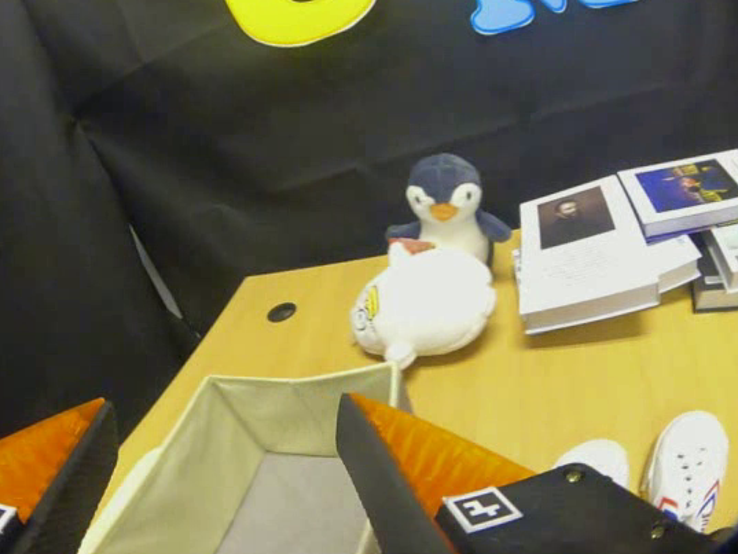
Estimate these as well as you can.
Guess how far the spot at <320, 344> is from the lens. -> 67.1 centimetres from the camera.
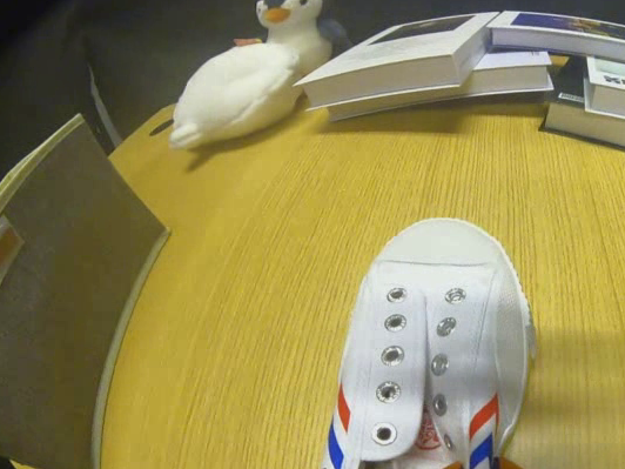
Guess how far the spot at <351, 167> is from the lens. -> 34.3 centimetres from the camera.
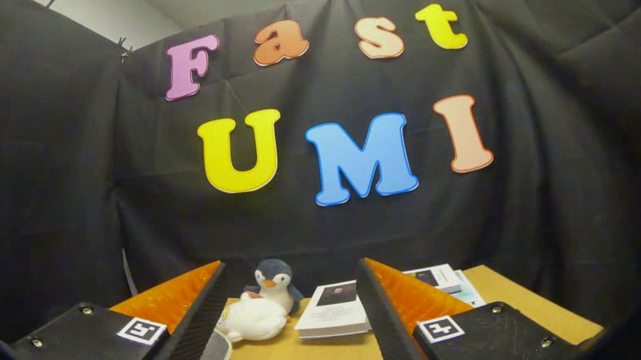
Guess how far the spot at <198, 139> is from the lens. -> 98.4 centimetres from the camera.
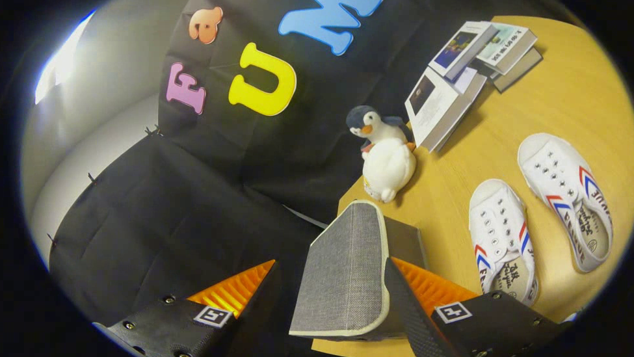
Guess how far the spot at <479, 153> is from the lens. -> 32.6 centimetres from the camera.
